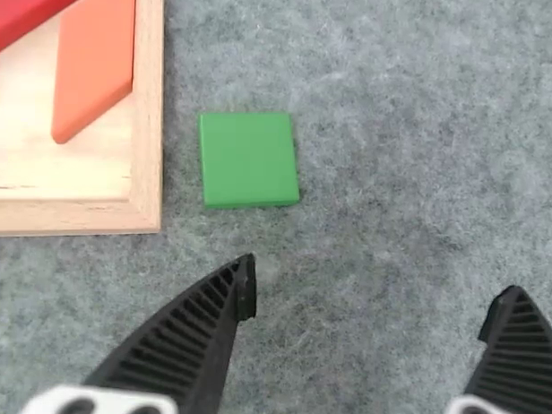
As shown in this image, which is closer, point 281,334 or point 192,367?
point 192,367

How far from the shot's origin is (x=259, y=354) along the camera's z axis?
14.8 cm

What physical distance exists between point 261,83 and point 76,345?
11.9 cm

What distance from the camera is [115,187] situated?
0.486ft

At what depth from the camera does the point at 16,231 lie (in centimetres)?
13.4

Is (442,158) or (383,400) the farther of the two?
(442,158)

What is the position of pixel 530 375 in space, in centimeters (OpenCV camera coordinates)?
(5.4, 3.6, 8.7)

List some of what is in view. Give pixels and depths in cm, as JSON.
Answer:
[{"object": "green square", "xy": [247, 159], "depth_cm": 15.4}]

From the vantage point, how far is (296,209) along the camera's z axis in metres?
0.162

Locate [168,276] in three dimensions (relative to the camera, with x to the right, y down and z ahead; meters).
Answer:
(-0.039, 0.025, 0.146)

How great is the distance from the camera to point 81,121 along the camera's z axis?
0.481ft

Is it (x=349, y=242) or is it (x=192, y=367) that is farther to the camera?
(x=349, y=242)

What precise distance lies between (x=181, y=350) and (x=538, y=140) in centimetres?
19.2

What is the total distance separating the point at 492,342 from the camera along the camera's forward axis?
0.322 ft

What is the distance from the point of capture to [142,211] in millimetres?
133

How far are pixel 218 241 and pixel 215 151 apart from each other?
34 mm

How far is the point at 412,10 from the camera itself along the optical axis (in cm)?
19.4

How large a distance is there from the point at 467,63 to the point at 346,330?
138mm
